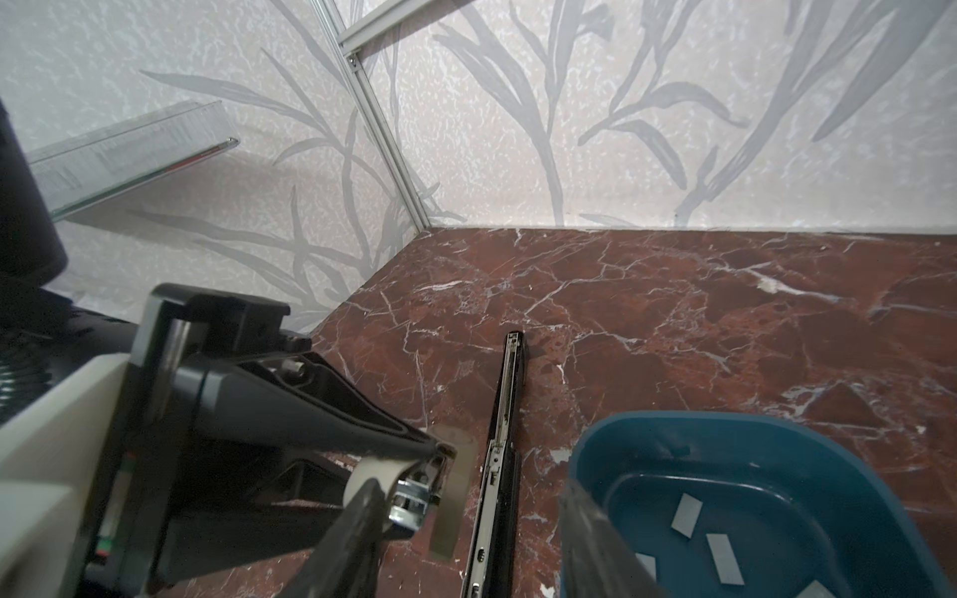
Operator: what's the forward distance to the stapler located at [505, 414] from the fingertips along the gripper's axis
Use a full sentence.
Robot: In the pointing direction, the distance still to close between the jaws and the stapler located at [505, 414] is 19.5 cm.
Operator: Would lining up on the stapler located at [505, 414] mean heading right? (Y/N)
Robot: Y
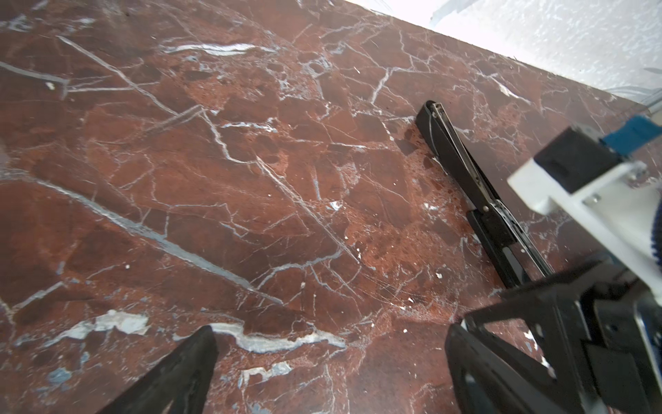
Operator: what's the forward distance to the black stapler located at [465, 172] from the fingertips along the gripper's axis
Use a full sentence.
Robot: In the pointing direction, the distance still to close between the jaws and the black stapler located at [465, 172] is 19.5 cm.
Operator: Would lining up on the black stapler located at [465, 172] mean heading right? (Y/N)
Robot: Y
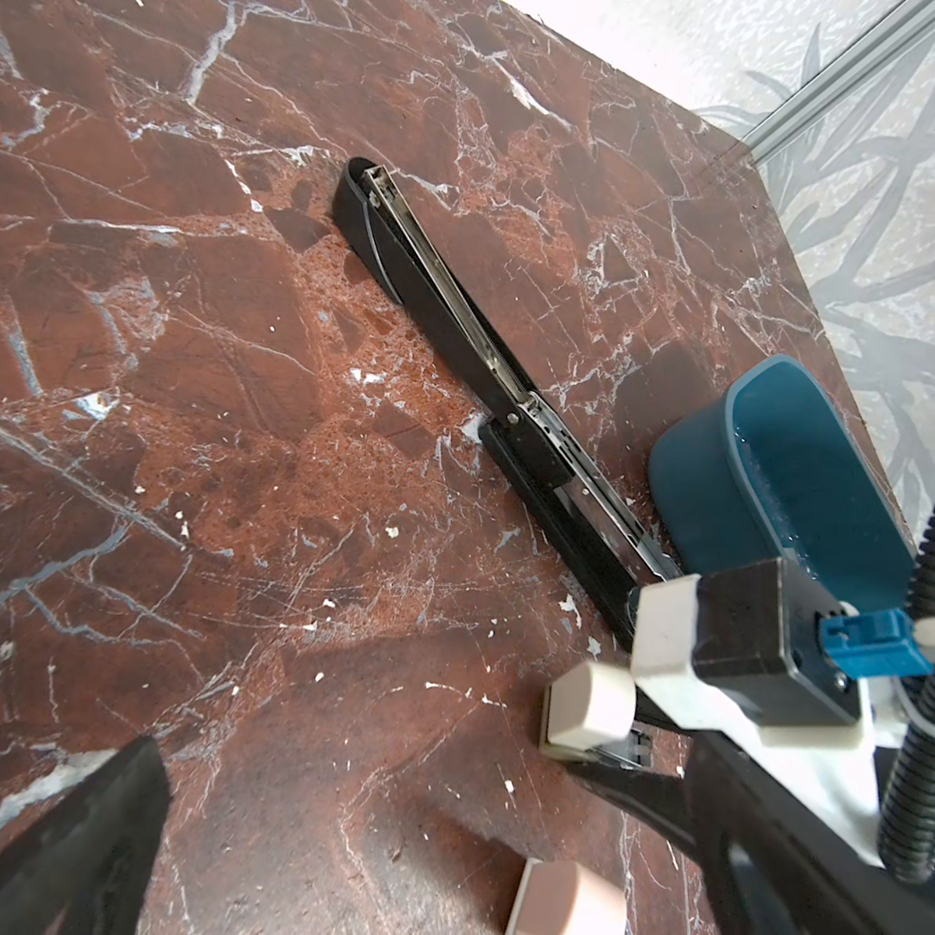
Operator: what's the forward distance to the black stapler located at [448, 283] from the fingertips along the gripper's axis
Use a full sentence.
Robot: In the pointing direction, the distance still to close between the jaws and the black stapler located at [448, 283] is 21.5 cm.
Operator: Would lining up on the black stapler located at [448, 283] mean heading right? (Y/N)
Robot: Y
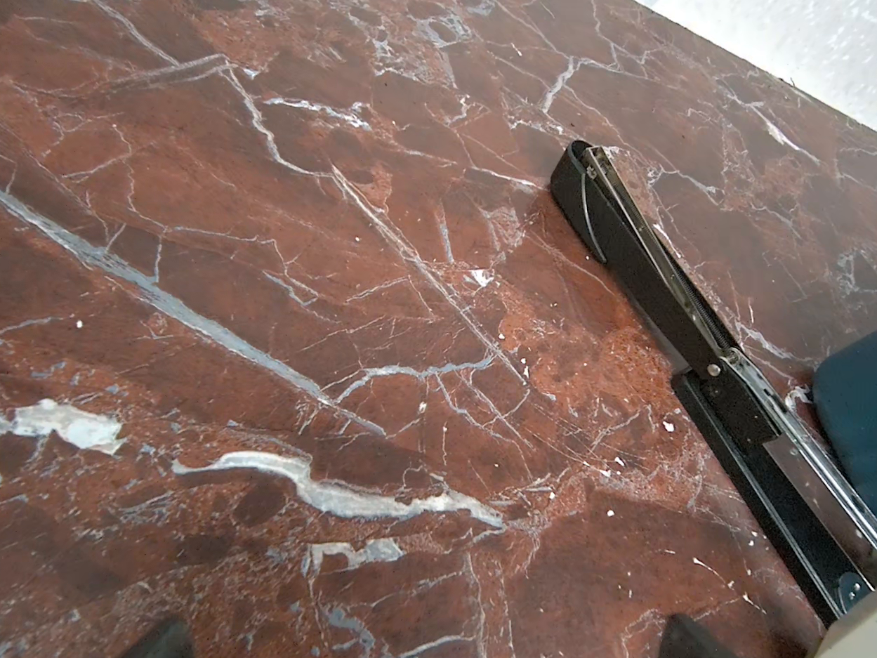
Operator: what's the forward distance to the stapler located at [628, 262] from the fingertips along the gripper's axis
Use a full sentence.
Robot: In the pointing direction, the distance still to close between the jaws and the stapler located at [628, 262] is 20.3 cm.
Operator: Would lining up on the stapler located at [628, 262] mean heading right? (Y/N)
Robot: Y
